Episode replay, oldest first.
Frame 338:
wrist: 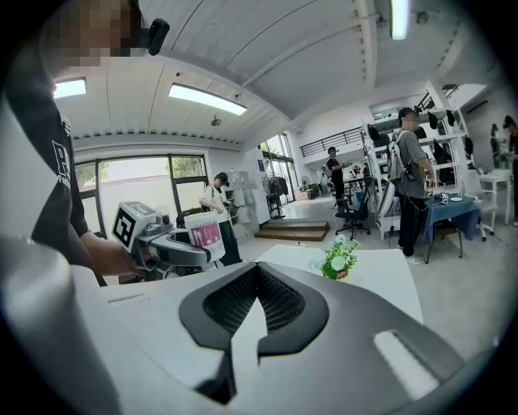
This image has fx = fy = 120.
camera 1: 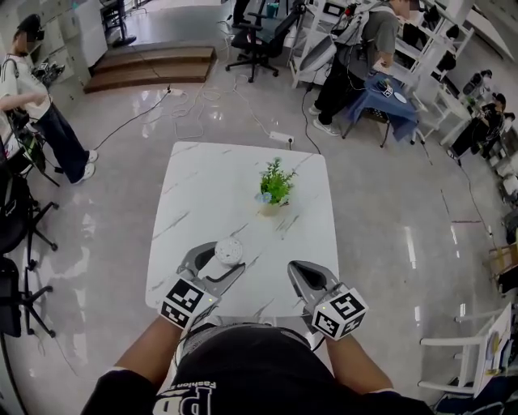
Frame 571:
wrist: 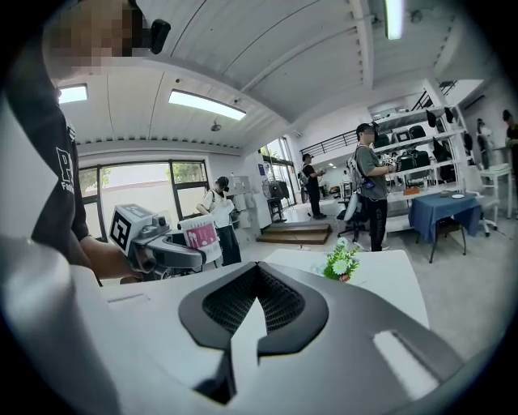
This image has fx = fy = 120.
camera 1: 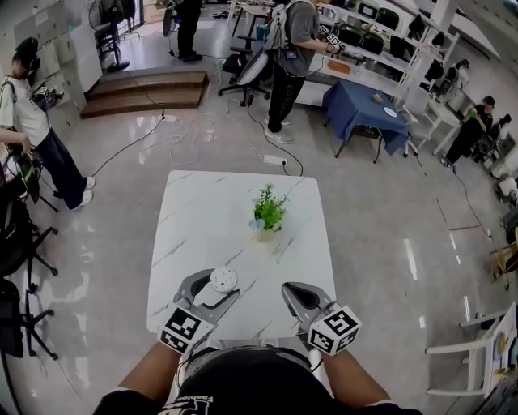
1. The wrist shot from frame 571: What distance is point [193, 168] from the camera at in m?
2.98
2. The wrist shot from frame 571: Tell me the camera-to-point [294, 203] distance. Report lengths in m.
5.53
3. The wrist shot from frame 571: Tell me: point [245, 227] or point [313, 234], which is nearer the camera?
point [313, 234]
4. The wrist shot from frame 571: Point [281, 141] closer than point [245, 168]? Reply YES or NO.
NO
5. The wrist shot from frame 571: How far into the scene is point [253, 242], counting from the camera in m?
3.24
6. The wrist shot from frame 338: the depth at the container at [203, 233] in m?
0.16
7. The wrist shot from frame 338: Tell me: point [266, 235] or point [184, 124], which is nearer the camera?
point [184, 124]
